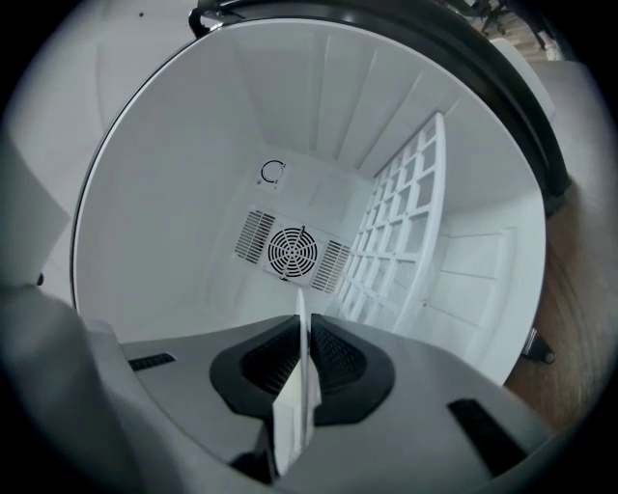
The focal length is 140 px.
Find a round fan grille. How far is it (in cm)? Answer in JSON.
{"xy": [293, 249], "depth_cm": 23.4}
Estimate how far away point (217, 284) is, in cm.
24.0
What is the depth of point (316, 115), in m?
0.15
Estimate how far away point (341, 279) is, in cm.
22.0
